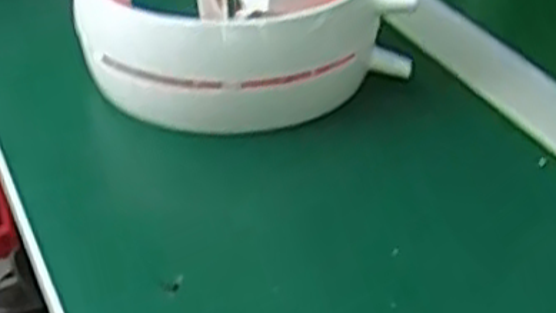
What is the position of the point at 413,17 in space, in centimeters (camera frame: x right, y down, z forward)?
(6.8, -7.0, 49.7)

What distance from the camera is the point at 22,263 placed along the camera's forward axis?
1.329 meters

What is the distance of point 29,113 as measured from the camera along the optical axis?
63.1 cm

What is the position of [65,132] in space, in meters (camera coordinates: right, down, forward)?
(-0.128, -0.015, 0.589)

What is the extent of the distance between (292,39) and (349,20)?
3.8cm

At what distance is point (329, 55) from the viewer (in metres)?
0.499

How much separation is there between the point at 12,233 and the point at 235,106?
40.54 inches

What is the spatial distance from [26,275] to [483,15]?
68.6 centimetres

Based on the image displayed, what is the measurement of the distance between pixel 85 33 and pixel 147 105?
50mm

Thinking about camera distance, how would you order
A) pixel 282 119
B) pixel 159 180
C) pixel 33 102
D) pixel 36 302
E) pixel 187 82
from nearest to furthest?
pixel 187 82, pixel 282 119, pixel 159 180, pixel 33 102, pixel 36 302

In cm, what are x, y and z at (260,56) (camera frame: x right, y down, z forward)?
(-0.8, -4.8, 47.7)

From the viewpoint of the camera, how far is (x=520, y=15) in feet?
3.738

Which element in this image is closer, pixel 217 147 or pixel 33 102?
pixel 217 147

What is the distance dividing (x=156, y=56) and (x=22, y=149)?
0.685 feet

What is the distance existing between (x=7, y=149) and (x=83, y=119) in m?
0.132

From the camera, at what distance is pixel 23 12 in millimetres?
702

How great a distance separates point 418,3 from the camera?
0.495 metres

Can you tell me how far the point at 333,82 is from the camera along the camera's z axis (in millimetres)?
508

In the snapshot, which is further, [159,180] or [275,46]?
[159,180]

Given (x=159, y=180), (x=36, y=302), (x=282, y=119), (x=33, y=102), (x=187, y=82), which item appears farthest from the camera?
(x=36, y=302)

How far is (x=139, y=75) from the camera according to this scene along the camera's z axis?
0.482 metres

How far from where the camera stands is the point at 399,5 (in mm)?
502

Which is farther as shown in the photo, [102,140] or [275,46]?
[102,140]
